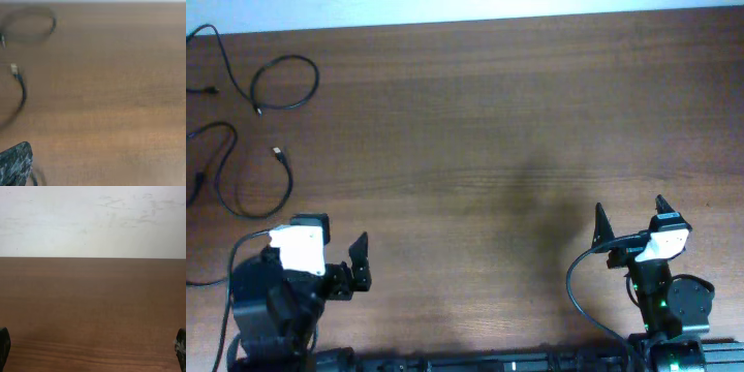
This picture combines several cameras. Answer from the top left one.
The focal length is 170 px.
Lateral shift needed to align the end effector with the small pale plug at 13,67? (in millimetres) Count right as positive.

-244

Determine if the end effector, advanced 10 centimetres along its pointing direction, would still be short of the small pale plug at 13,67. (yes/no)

Yes

